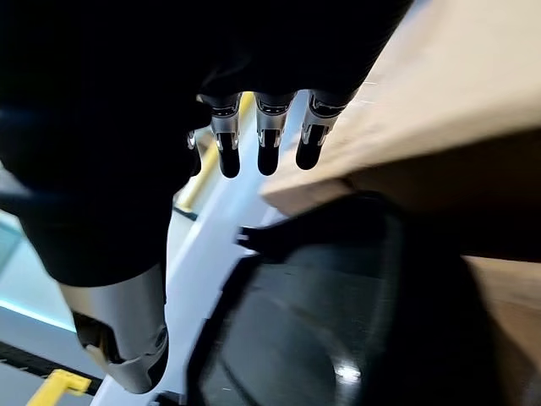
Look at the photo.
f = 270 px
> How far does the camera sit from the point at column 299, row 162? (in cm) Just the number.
15.3
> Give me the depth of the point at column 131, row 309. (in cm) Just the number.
8.0
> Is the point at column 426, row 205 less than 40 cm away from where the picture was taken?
yes
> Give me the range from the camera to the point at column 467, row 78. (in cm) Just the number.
13.5
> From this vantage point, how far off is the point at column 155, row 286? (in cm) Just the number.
8.1
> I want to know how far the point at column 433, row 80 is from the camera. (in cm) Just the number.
15.7
